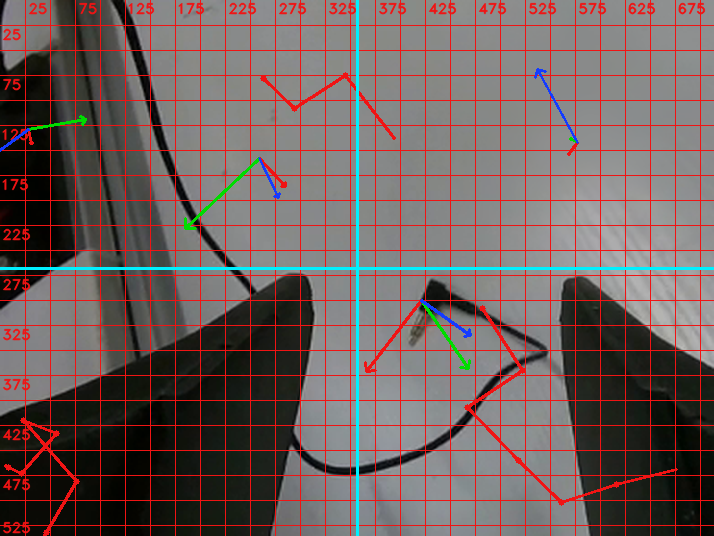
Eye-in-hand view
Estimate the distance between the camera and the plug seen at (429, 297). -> I'd estimate 0.297 meters.
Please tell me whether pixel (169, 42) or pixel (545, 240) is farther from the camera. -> Pixel (169, 42) is deeper.
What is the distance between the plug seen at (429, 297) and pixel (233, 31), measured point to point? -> Roughly 0.239 meters in a straight line.
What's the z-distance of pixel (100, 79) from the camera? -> Depth: 0.506 meters.
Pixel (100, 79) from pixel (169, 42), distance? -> 0.065 meters
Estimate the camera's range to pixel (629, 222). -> Estimated at 0.263 meters.
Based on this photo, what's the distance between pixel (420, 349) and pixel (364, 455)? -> 0.046 meters or so.
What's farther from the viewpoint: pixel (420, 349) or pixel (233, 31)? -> Pixel (233, 31) is further.
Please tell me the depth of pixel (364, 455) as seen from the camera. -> Maybe 0.289 meters.
